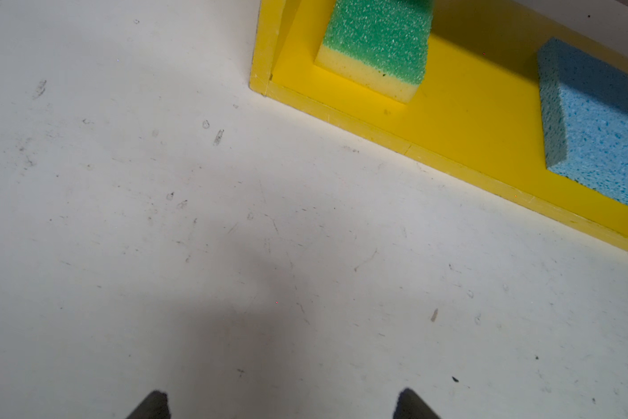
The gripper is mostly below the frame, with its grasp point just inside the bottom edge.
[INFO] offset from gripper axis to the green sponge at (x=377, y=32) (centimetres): right: 6.2; up: 10.8
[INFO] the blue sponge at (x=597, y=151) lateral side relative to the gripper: right
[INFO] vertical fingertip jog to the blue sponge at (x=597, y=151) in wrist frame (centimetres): up: 4.1
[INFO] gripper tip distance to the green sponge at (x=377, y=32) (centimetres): 20.4
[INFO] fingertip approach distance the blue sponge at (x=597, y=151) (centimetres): 14.7
